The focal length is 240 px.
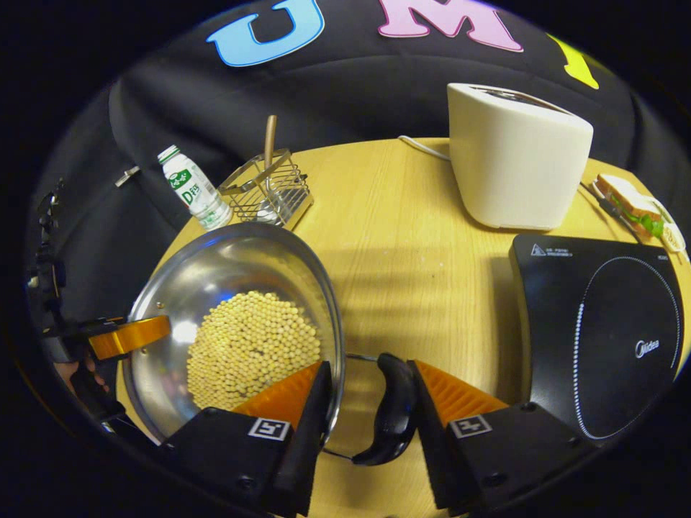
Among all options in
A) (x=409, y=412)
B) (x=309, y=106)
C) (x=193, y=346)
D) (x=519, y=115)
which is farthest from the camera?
(x=309, y=106)

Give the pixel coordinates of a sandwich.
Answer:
[635,212]

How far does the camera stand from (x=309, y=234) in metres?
0.301

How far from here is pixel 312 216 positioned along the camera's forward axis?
32.4 centimetres

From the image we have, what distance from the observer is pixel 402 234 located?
10.15 inches

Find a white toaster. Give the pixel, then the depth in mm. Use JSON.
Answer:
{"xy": [516, 165], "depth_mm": 147}

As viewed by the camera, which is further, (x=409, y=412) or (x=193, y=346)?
(x=193, y=346)

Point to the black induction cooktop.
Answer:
[610,324]

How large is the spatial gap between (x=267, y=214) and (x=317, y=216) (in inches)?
2.80

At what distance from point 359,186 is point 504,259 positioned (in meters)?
0.241

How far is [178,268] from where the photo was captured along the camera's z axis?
8.46 inches

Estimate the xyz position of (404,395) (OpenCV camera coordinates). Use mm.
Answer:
(27, 76, 93)

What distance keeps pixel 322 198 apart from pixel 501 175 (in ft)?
0.842

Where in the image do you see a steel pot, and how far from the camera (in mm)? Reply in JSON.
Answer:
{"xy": [228, 266], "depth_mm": 231}

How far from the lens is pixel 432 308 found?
0.629 ft

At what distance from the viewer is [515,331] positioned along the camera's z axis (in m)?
0.151

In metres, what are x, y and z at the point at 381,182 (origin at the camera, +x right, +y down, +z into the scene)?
(0.054, -0.135, 0.340)

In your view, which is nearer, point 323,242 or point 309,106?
point 323,242

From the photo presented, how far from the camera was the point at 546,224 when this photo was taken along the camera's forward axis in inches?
7.35

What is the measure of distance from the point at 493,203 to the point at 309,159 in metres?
0.412

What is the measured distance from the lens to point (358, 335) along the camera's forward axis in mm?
194
